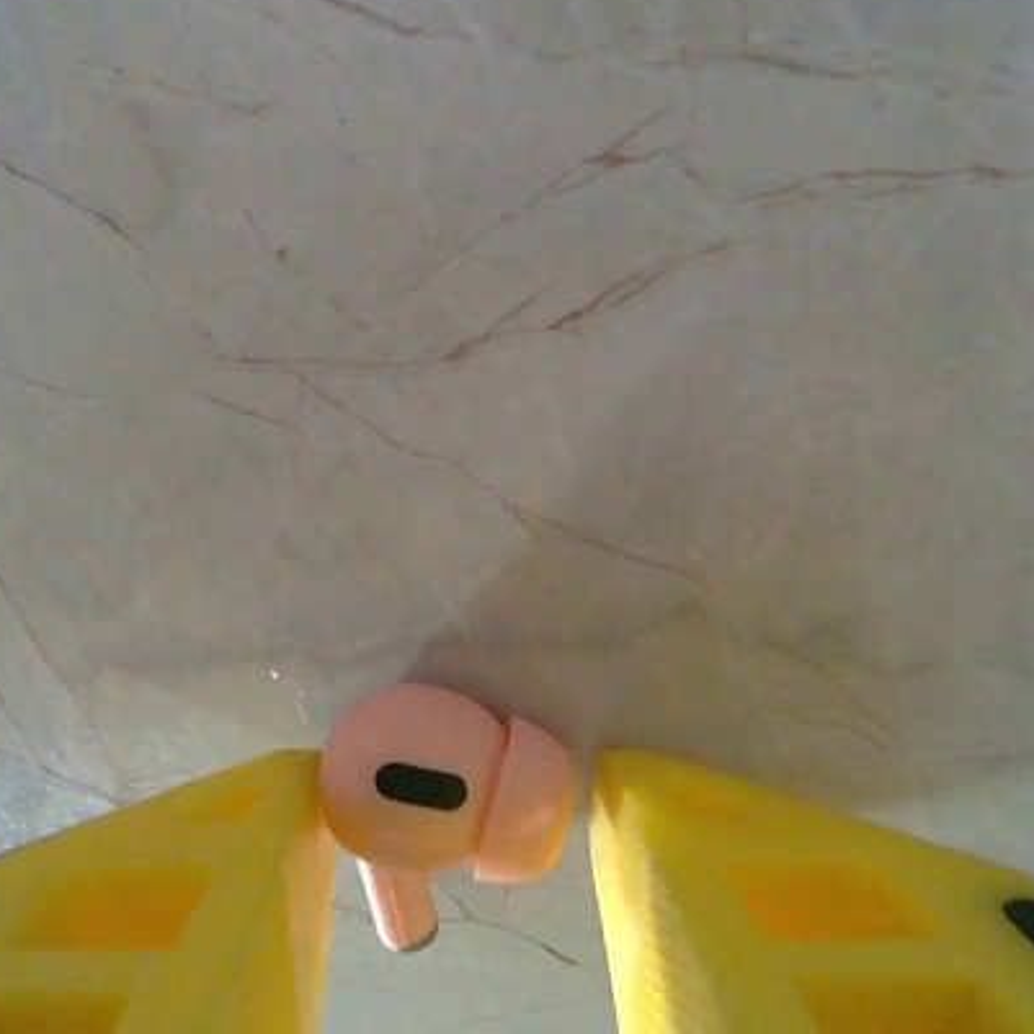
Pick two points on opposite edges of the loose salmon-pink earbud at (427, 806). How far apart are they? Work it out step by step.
Physical size ≈ 2.0 cm
Edge pixels: (347, 847), (556, 742)
Size in pixels = √((556 − 347)² + (847 − 742)²) = 234 px
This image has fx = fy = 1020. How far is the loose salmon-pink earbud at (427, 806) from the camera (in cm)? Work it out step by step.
Distance from the camera = focal length × physical size ÷ size in pixels = 1020 × 2.0 ÷ 234 = 8.7 cm
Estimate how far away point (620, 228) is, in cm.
6.8
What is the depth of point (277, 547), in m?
0.09
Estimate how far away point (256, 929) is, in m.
0.06
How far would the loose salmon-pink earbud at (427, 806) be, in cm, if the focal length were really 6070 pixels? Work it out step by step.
Distance from the camera = focal length × physical size ÷ size in pixels = 6070 × 2.0 ÷ 234 = 51.9 cm
